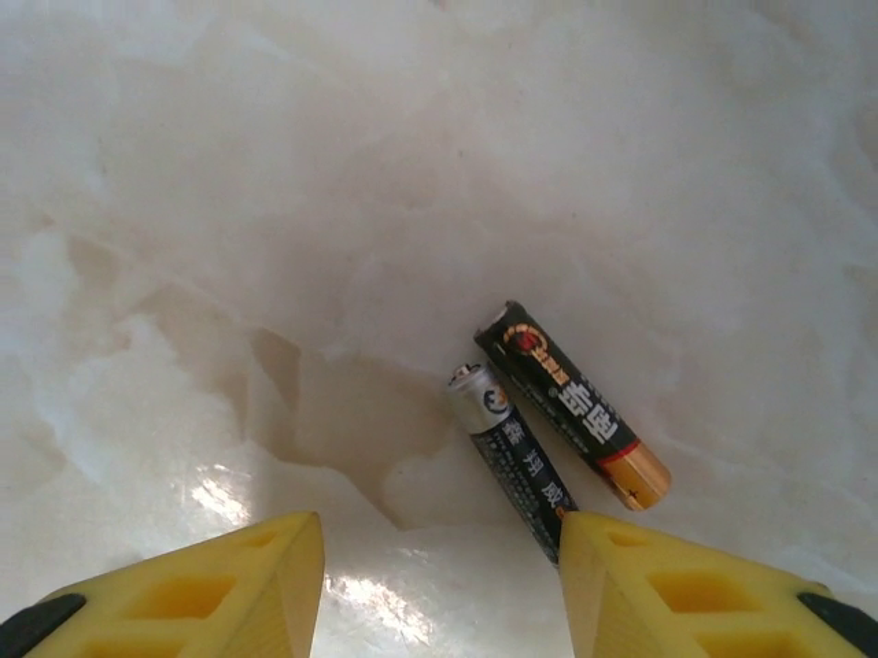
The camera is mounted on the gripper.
Does the end effector have to travel left to line up with the battery @ <516, 343>? Return JSON. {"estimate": false}
In the gripper frame, how far must I translate up or down so I'm aligned with the battery @ <516, 343> in m? A rough figure will do. Return JSON. Use signs: + is down. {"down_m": -0.03}
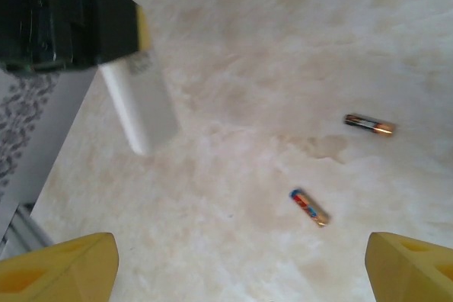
Does the end effector have to travel left to line up with the dark battery @ <382, 127>? Return JSON. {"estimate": false}
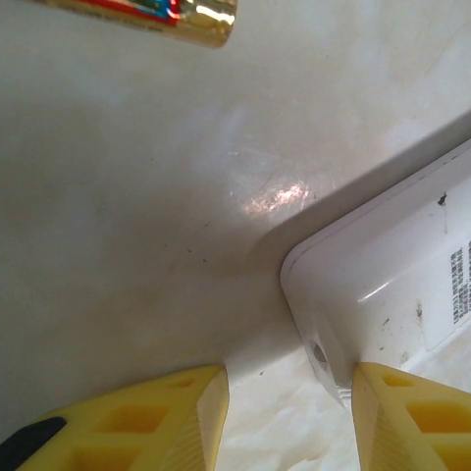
Does the end effector have to travel left to line up with the red-and-gold battery @ <202, 22>? Return JSON. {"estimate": true}
